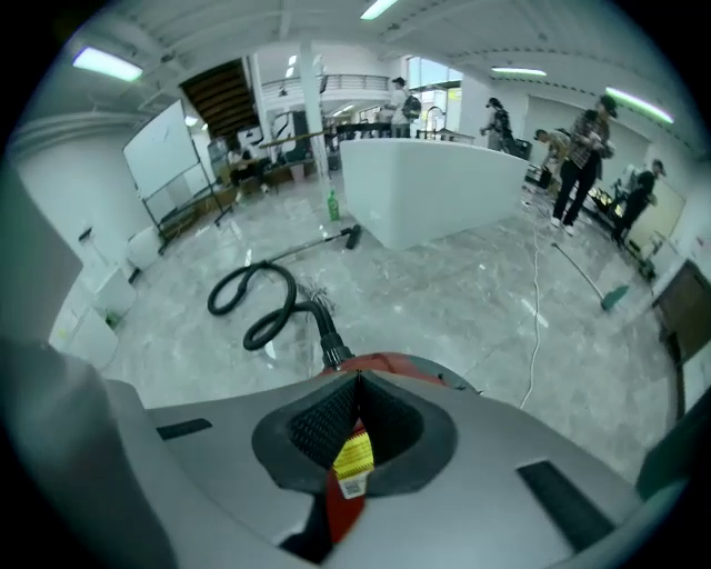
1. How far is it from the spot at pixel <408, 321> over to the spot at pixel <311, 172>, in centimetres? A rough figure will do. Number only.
353
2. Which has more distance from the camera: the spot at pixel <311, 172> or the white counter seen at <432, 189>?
spot at pixel <311, 172>
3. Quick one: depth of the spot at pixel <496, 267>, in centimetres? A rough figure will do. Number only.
81
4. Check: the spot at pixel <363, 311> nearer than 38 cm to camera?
no
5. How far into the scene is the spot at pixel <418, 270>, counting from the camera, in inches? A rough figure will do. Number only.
33
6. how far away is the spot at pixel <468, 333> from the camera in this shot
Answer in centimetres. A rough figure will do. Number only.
59
